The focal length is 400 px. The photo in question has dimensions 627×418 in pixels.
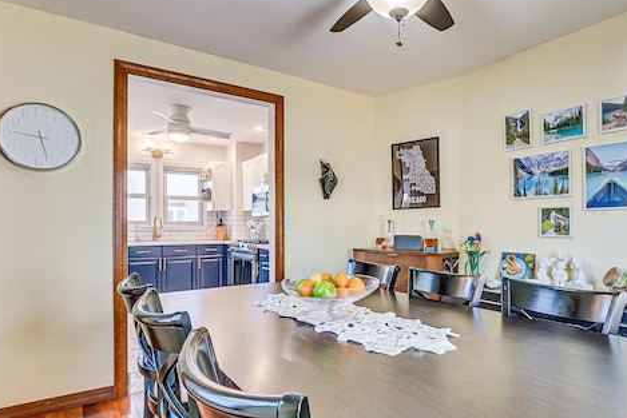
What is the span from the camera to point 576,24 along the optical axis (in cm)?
244

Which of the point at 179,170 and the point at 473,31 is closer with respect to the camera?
the point at 473,31

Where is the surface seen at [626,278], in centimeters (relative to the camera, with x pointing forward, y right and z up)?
(213, 179, -40)

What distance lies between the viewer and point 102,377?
2641 mm

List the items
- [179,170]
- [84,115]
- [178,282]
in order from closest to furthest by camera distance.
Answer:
[84,115] < [178,282] < [179,170]

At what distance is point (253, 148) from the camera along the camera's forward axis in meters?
6.32

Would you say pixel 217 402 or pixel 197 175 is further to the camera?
pixel 197 175

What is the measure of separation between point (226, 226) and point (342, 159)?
330 centimetres

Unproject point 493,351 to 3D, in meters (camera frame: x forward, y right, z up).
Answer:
(1.05, 0.50, -0.39)

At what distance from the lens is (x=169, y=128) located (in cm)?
476

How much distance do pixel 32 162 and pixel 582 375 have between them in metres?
2.90

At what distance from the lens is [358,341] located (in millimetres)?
1169

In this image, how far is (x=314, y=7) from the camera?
2.39 metres

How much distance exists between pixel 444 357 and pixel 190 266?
16.4 feet

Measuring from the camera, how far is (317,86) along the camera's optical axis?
3.69 metres

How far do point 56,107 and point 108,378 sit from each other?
1.74 metres

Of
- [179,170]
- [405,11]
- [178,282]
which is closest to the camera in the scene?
[405,11]

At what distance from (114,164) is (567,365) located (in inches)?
108

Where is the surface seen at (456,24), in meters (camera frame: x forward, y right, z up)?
(2.49, 0.91, 1.16)

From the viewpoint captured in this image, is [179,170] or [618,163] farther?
[179,170]

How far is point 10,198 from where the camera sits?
2477 mm

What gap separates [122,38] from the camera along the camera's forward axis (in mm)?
2808

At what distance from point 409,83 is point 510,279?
8.29ft
